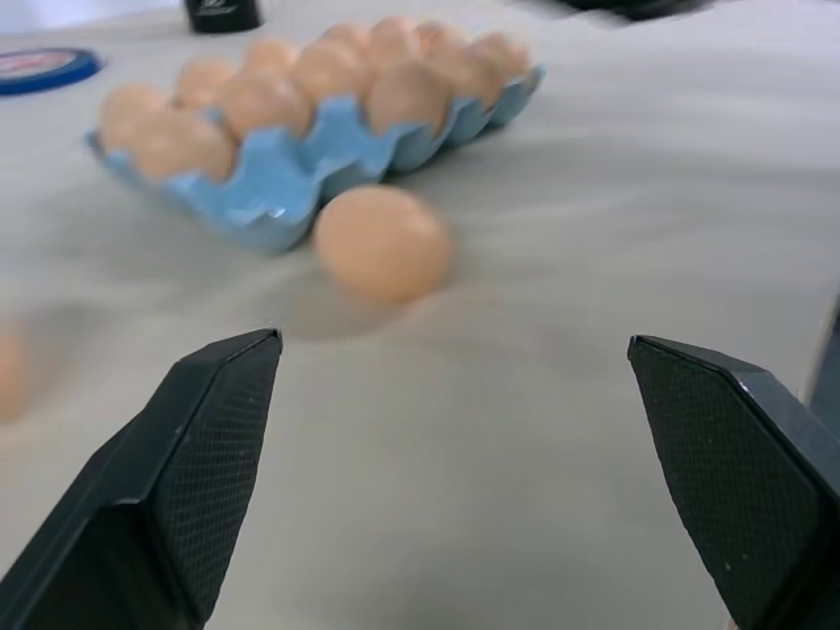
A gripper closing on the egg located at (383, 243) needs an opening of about 5.0 cm.
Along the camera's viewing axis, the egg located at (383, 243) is 17.9 cm out.
